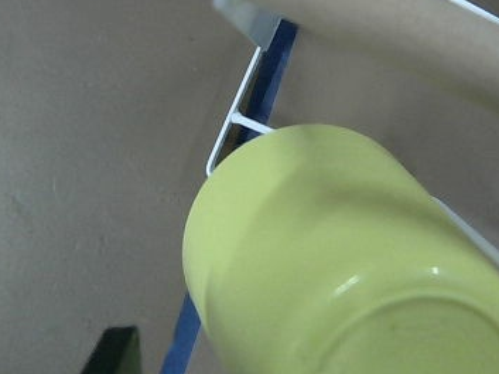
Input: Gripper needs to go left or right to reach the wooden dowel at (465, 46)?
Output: right
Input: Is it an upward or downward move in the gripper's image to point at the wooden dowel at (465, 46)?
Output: up
